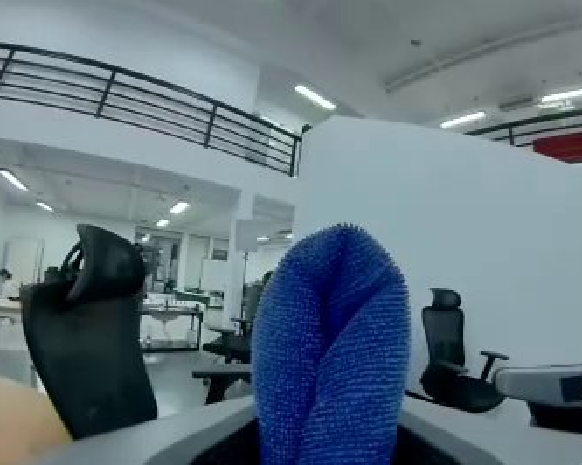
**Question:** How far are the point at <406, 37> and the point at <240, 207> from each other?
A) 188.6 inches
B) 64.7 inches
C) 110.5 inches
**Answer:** A)

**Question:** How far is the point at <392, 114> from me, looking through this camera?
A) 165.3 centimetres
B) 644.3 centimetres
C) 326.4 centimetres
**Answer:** B)

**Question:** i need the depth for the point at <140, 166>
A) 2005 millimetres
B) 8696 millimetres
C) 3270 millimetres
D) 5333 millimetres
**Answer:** C)

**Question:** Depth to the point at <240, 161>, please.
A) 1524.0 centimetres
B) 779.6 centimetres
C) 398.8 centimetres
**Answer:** C)

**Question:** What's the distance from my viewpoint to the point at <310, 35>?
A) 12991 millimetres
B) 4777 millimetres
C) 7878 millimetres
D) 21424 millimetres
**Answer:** B)

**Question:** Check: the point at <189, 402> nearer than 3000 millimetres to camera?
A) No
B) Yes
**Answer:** B)

